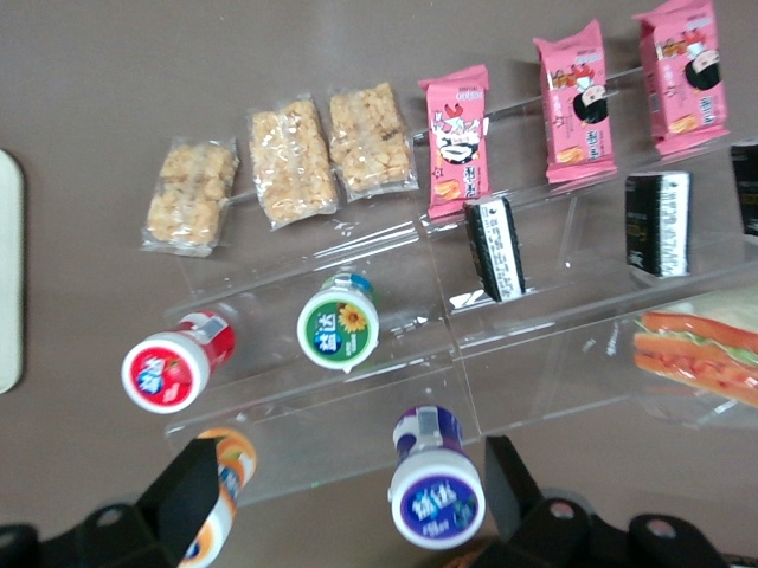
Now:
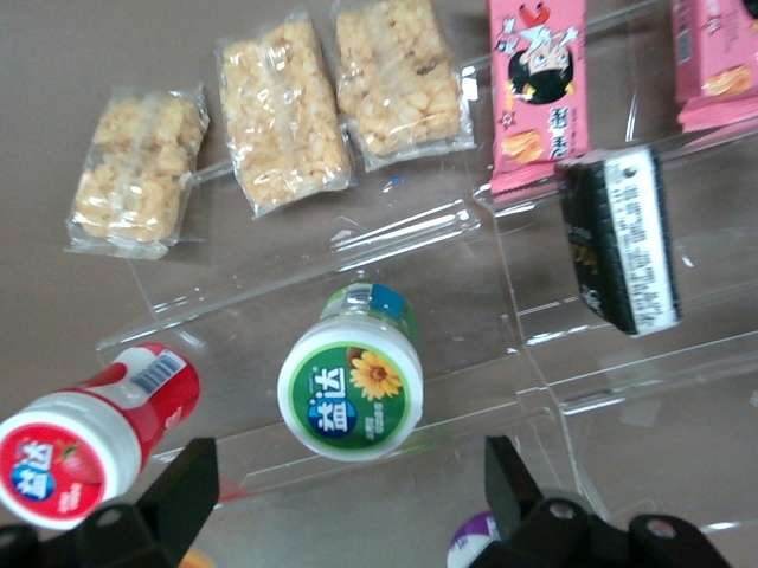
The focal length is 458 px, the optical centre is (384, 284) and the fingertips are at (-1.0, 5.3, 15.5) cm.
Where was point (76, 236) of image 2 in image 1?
[148, 239]
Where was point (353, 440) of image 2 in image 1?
[339, 356]
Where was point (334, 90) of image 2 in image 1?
[328, 147]
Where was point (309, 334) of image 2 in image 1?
[316, 296]
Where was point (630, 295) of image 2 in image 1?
[496, 279]
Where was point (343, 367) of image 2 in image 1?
[334, 313]
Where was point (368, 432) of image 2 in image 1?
[347, 351]
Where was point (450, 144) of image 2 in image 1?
[403, 186]
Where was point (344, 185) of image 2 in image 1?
[333, 210]
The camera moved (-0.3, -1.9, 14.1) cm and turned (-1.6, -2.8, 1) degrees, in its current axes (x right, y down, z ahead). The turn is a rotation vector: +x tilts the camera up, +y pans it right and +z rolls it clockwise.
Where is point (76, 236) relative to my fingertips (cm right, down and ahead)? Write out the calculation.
Same point in image 1: (148, 239)
Lens distortion: small
Without the rotation = (148, 239) rotated by (1.6, 2.8, -1) degrees = (174, 231)
Shift in x = 174 - 76 = 98 px
Pixels from centre = 174 - 384 = -210 px
Depth = (focal length * move right - pixels from centre * move ahead) / shift = (458 * (-0.3) - (-210) * 14.1) / 98 = (-137.4 - (-2961)) / 98 = 2823.6 / 98 = 28.8 cm
Right of the camera: about -19.6 cm
Down from the camera: about -3.1 cm
Offset = (right, down, depth) - fingertips = (-19.6, -3.1, 28.8) - (-1.0, 5.3, 15.5) = (-18.6, -8.4, 13.3) cm
Between the fingers? no
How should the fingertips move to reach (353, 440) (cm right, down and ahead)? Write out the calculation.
Same point in image 1: (339, 356)
Lens distortion: small
Without the rotation = (339, 356) rotated by (1.6, 2.8, -1) degrees = (363, 343)
Shift in y = 343 - 440 = -97 px
Pixels from centre = 343 - 284 = 59 px
Depth = (focal length * move down - pixels from centre * move ahead) / shift = (458 * (-1.9) - 59 * 14.1) / (-97) = (-870.2 - 831.9) / (-97) = -1702.1 / (-97) = 17.5 cm
Right of the camera = (x - centre x) * depth / focal length = (353 - 384) * 17.5 / 458 = -1.2 cm
Down from the camera = (y - centre y) * depth / focal length = (440 - 284) * 17.5 / 458 = 6.0 cm
Offset = (right, down, depth) - fingertips = (-1.2, 6.0, 17.5) - (-1.0, 5.3, 15.5) = (-0.2, 0.7, 2.0) cm
Between the fingers? no
